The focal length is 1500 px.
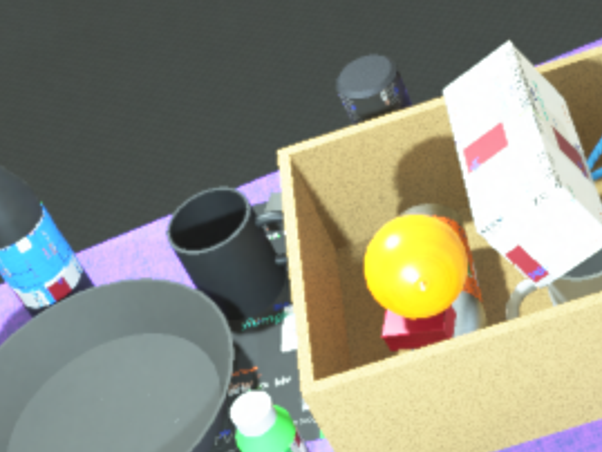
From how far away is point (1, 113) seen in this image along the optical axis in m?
2.831

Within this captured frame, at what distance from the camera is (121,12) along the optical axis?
2.932 meters

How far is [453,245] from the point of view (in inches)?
42.03

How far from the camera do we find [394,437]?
42.60 inches

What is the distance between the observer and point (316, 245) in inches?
48.03

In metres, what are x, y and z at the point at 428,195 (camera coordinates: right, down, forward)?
(0.107, -0.025, 1.267)

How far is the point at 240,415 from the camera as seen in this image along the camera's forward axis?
43.21 inches

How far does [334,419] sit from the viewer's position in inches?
41.84

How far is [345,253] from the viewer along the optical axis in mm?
1293

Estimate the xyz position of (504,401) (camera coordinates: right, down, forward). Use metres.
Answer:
(0.144, 0.124, 1.066)

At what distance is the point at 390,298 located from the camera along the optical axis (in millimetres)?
1069
